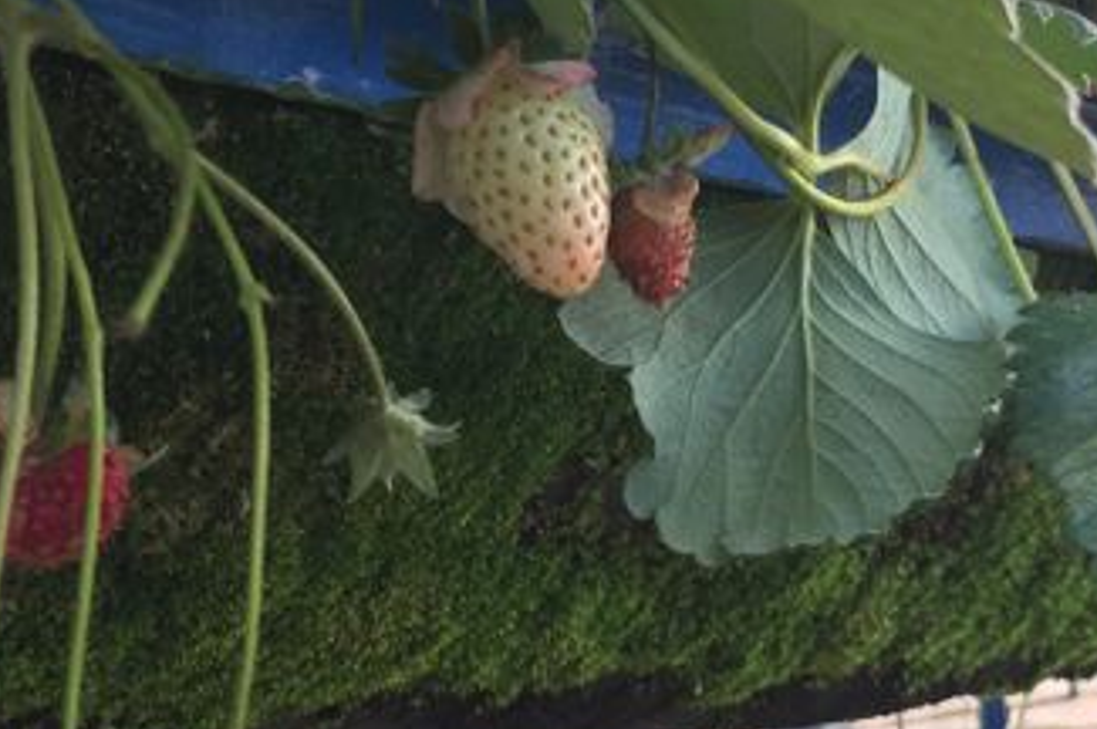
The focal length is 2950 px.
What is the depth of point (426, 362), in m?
0.612
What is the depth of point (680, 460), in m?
0.570
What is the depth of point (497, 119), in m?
0.475
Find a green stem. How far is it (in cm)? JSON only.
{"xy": [96, 433], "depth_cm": 43.0}
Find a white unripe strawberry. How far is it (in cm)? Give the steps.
Position in the image: (524, 167)
Edge pixels: (477, 72), (578, 291)
Size in pixels = √((578 − 477)² + (291 − 72)²) = 241 px
True size ≈ 3.9 cm
Depth = focal length × true size / size in pixels = 2950 × 3.9 / 241 = 47.7 cm
